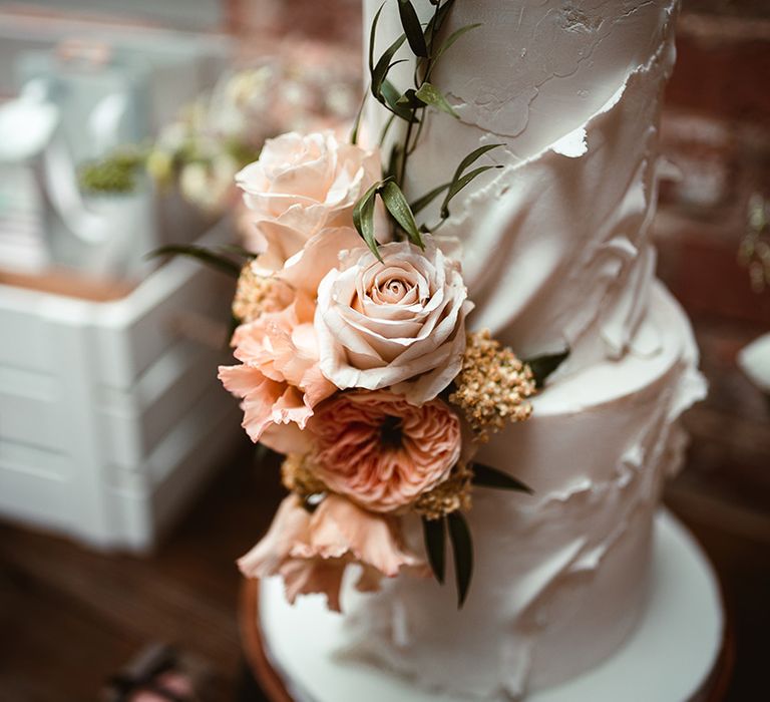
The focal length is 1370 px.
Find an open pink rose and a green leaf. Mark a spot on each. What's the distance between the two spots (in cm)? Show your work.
Open pink rose: at (328, 549), depth ≈ 54.6 cm
Green leaf: at (461, 554), depth ≈ 56.7 cm
Gap in the image plane ≈ 5.5 cm
Depth gap = 56.7 - 54.6 = 2.1 cm
Straight-line distance = √(gap in the image plane² + depth gap²) = √(5.5² + 2.1²) = 5.9 cm
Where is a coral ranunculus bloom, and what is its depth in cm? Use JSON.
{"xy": [382, 446], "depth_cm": 54.9}
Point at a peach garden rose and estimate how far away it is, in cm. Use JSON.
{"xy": [393, 321], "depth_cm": 49.8}
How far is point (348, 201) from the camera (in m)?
0.521
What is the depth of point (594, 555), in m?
0.611
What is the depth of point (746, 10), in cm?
77.4
